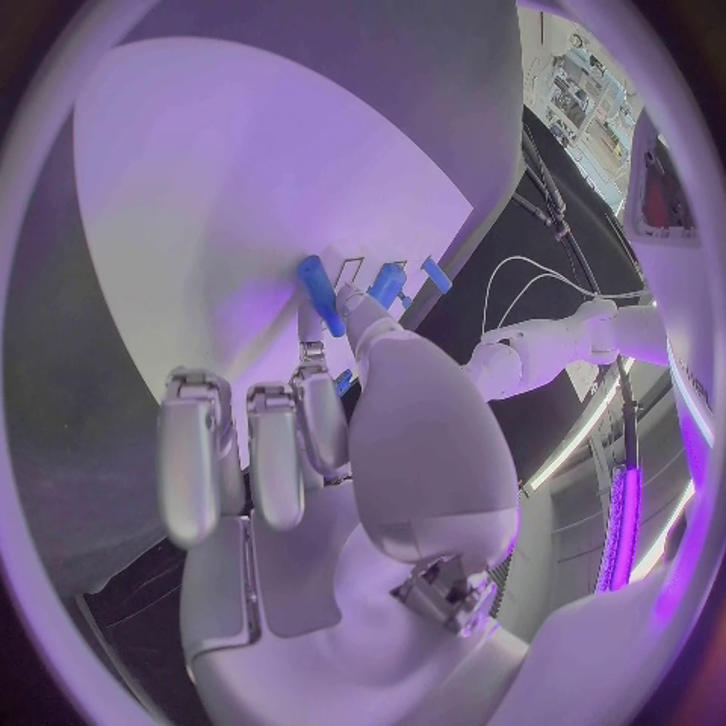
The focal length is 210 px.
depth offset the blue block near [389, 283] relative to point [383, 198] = 1.2 inches
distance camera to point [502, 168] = 8.9 inches
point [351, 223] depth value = 4.3 inches
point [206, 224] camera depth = 2.1 inches
